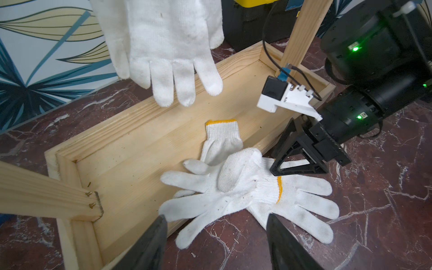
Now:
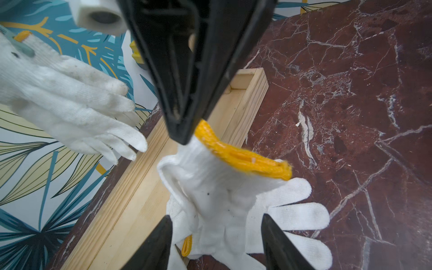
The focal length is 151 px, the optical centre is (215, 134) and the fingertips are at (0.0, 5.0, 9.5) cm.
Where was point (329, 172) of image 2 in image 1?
[348, 191]
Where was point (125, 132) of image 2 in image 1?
[206, 68]
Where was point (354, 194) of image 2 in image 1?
[359, 213]
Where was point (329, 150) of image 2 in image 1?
[352, 177]
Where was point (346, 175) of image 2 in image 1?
[358, 199]
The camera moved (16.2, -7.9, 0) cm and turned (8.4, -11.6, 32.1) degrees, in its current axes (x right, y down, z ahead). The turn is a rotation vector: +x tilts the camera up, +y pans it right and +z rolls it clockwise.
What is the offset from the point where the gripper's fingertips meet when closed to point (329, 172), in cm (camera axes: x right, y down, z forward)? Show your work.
Match in image 1: (348, 191)
Lens distortion: small
Corrected for the turn = (348, 191) rotated by (-8.4, 11.6, -32.1) degrees = (442, 119)
Disparity in x = 442 - 329 = 113 px
Pixels from centre = 442 - 215 = 227 px
Depth = (focal length · move right - pixels from centre · move ahead) / disparity = (151 · 16.2 - 227 · 0) / 113 = (2446.2 - 0) / 113 = 2446.2 / 113 = 21.6 cm
Right of the camera ≈ 16.3 cm
Down from the camera ≈ 5.1 cm
Offset = (right, down, depth) - fingertips = (16.3, 5.1, 21.6) - (0.0, 5.0, 9.5) = (16.3, 0.1, 12.1) cm
Between the fingers? no
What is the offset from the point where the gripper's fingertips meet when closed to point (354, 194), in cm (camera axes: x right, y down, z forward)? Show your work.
Match in image 1: (359, 213)
Lens distortion: small
Corrected for the turn = (359, 213) rotated by (-8.4, 11.6, -32.1) degrees = (483, 135)
Disparity in x = 483 - 354 = 129 px
Pixels from centre = 483 - 215 = 268 px
Depth = (focal length · move right - pixels from centre · move ahead) / disparity = (151 · 16.2 - 268 · 0) / 129 = (2446.2 - 0) / 129 = 2446.2 / 129 = 19.0 cm
Right of the camera ≈ 17.5 cm
Down from the camera ≈ 7.1 cm
Offset = (right, down, depth) - fingertips = (17.5, 7.1, 19.0) - (0.0, 5.0, 9.5) = (17.5, 2.1, 9.5) cm
Between the fingers? no
